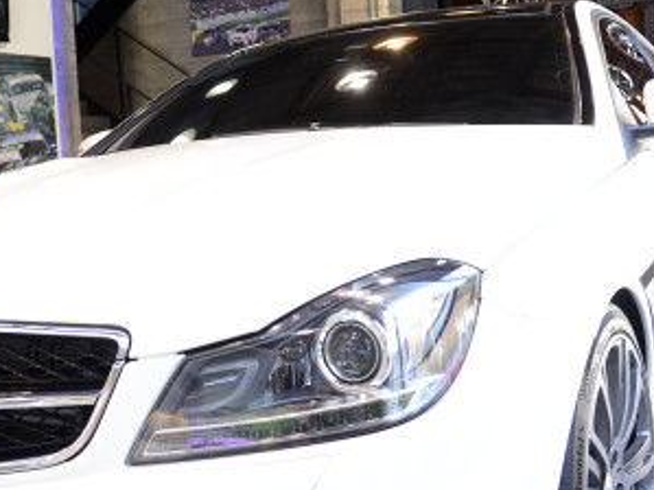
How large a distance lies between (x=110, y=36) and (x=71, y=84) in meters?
2.66

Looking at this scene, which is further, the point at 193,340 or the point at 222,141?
the point at 222,141

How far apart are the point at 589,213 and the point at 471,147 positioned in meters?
0.20

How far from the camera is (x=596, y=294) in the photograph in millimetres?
1290

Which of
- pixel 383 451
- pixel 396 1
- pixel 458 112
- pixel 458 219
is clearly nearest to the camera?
pixel 383 451

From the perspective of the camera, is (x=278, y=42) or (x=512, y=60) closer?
(x=512, y=60)

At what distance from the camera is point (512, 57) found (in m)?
1.89

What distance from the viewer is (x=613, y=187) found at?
1.55 meters

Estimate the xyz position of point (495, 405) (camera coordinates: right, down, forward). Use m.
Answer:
(0.16, 0.16, 0.99)

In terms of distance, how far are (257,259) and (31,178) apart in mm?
890

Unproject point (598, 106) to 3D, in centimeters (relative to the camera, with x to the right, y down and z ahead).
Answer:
(45, -23, 173)

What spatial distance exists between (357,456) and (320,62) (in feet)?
4.31

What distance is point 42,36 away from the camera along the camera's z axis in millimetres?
6549

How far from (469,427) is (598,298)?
0.40 m

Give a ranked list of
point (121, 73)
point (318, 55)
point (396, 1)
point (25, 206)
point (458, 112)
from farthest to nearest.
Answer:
point (121, 73) → point (396, 1) → point (318, 55) → point (458, 112) → point (25, 206)

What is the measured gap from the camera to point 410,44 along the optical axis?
2.02 m

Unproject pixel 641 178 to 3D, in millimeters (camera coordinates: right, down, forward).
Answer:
(514, -109, 1715)

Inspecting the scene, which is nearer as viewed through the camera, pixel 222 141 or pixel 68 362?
pixel 68 362

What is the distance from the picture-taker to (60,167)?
192 centimetres

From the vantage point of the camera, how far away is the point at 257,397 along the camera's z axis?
0.94 m

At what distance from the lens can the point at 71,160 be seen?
2.02 meters

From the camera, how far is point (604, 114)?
5.64 feet

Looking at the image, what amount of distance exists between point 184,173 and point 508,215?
20.2 inches
